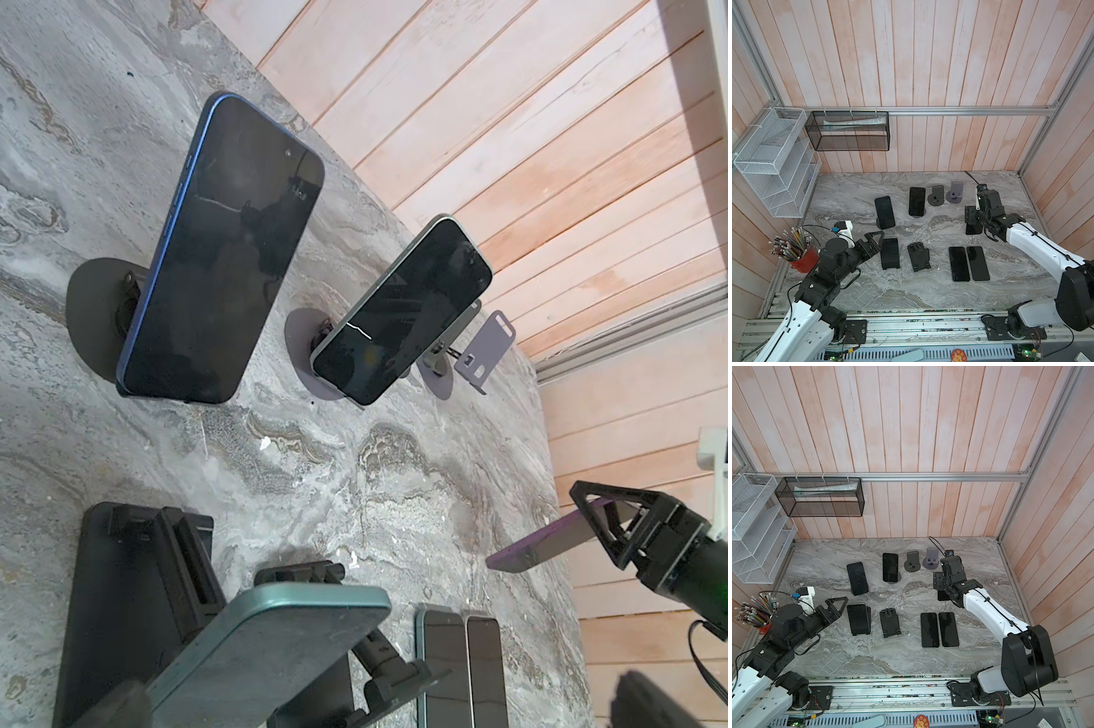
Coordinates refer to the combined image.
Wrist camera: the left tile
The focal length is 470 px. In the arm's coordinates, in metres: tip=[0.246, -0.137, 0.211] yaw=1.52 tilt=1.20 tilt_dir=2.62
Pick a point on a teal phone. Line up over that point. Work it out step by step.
Teal phone: pixel (274, 654)
Spot straight below the gripper: (42, 705)
Gap right in the picture ~ 0.031 m
Gap up in the picture ~ 0.014 m
Picture right, in the arm's axes = (cos(yaw), sin(yaw)) = (cos(1.52), sin(1.52)) = (0.051, 0.999)
Picture up, in the arm's axes = (-sin(yaw), cos(yaw)) = (-0.999, 0.051)
Move = gap right * picture right + gap up * picture up = 0.031 * (0.051, 0.999) + 0.014 * (-0.999, 0.051) = (-0.012, 0.032) m
Target = tip + move = (0.246, -0.137) + (-0.012, 0.032) = (0.234, -0.105) m
Length of the move = sqrt((-0.012)**2 + 0.032**2) = 0.034 m
Lined up to begin with (within 0.02 m)? 0.034 >= 0.02, so no
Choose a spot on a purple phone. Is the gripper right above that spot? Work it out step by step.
Purple phone: pixel (550, 541)
Spot straight below the gripper: (42, 705)
Gap right in the picture ~ 0.362 m
Gap up in the picture ~ 0.129 m
Picture right, in the arm's axes = (cos(yaw), sin(yaw)) = (cos(1.52), sin(1.52)) = (0.051, 0.999)
Picture up, in the arm's axes = (-sin(yaw), cos(yaw)) = (-0.999, 0.051)
Move = gap right * picture right + gap up * picture up = 0.362 * (0.051, 0.999) + 0.129 * (-0.999, 0.051) = (-0.110, 0.368) m
Target = tip + move = (0.246, -0.137) + (-0.110, 0.368) = (0.136, 0.231) m
Length of the move = sqrt((-0.110)**2 + 0.368**2) = 0.384 m
Lined up (within 0.02 m)? 0.384 >= 0.02, so no
